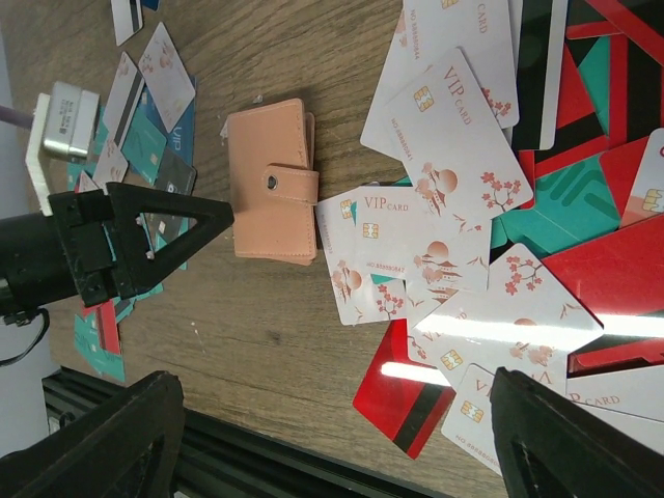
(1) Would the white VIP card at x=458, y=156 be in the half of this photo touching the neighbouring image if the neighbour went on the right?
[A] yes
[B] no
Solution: [A] yes
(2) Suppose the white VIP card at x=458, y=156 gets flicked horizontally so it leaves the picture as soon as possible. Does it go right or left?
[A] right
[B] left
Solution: [A] right
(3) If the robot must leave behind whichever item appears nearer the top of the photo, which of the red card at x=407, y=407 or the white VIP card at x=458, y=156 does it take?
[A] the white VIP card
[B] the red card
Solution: [B] the red card
